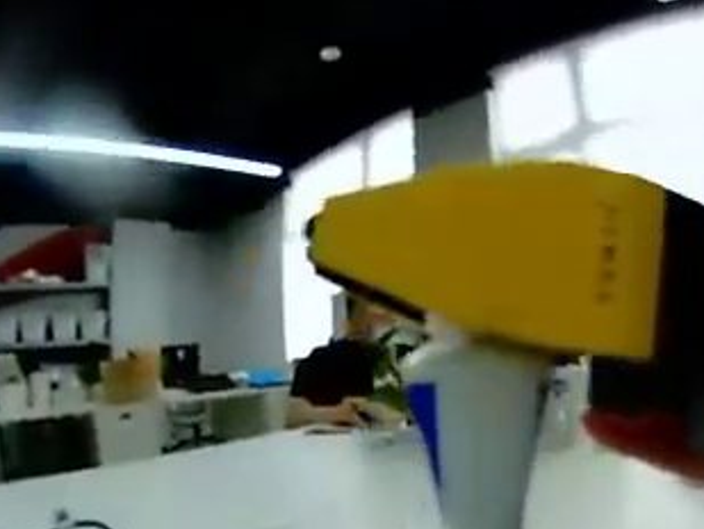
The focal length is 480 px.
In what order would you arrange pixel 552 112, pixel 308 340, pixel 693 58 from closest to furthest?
1. pixel 693 58
2. pixel 552 112
3. pixel 308 340

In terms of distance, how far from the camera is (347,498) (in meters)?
0.586

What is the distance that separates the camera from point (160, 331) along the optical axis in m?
4.826

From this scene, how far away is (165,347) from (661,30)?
3.940 metres

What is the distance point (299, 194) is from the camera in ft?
14.713

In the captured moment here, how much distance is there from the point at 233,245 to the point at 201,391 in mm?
2554

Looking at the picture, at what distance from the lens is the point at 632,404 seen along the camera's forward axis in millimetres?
99

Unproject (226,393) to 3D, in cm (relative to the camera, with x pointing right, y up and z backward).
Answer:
(-85.3, -78.8, -298.3)

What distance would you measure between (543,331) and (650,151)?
2582 millimetres

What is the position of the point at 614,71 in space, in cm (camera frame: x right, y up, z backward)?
(137.5, 117.0, -226.9)

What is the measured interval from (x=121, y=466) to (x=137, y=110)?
11.078ft

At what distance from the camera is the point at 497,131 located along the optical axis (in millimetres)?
2830

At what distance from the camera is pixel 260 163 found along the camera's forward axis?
4.337m

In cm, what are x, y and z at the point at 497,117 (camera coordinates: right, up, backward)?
(86.9, 96.2, -285.4)

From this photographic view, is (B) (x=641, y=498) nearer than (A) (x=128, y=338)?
Yes

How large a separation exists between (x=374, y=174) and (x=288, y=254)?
4.125 ft

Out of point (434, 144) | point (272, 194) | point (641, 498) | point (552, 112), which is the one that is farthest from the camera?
point (272, 194)

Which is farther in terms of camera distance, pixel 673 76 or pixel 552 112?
pixel 552 112

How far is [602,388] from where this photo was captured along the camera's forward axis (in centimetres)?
10.5

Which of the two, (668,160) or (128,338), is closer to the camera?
(668,160)

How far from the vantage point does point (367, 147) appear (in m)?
3.806

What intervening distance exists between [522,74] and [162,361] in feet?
10.471

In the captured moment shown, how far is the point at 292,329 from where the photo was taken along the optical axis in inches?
170.86
